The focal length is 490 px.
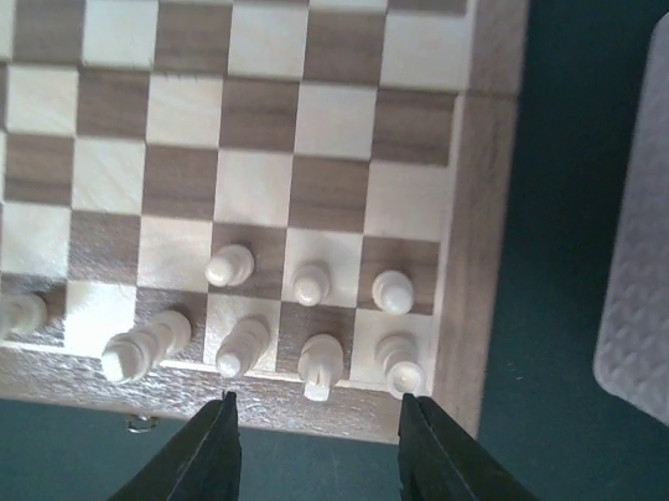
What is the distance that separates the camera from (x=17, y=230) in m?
0.196

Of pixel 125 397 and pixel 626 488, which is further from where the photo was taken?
pixel 626 488

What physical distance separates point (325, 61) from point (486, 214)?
0.287 feet

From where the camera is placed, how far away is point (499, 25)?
0.191m

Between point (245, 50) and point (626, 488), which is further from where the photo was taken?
point (626, 488)

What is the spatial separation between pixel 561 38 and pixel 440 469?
21.0cm

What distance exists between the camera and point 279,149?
0.193 meters

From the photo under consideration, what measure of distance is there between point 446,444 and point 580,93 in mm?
197

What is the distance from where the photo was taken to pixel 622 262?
21.1 cm

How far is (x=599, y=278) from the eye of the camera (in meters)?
0.220

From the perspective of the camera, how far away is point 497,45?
19.1 cm

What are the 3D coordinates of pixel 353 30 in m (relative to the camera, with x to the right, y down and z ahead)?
(0.007, -0.087, 0.191)

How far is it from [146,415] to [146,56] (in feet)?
0.491

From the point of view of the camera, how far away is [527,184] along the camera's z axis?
0.717 feet

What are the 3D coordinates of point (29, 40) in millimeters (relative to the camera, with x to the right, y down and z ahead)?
(-127, -87, 192)

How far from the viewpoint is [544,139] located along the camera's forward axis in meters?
0.218

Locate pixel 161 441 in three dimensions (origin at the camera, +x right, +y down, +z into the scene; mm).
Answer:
(-82, 90, 223)

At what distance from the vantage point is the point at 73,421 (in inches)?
8.81

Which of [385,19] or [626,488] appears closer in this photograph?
[385,19]

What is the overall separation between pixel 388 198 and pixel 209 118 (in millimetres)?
79

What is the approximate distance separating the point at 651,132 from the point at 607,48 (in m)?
0.042
